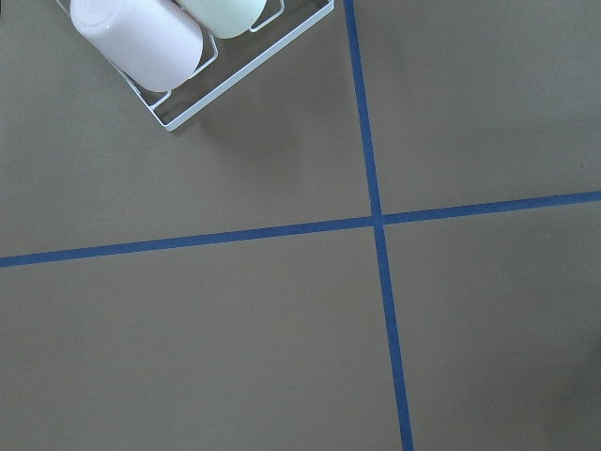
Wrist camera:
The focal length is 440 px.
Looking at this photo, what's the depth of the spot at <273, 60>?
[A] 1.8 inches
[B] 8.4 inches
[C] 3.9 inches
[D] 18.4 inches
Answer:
D
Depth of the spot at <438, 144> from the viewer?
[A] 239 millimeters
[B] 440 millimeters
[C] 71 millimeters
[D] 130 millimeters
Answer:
B
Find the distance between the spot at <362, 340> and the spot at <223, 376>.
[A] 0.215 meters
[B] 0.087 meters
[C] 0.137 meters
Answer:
C
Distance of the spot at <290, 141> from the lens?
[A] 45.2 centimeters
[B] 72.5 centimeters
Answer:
A
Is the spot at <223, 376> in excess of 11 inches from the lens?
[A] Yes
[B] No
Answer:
A
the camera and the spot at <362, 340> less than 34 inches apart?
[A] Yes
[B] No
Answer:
A
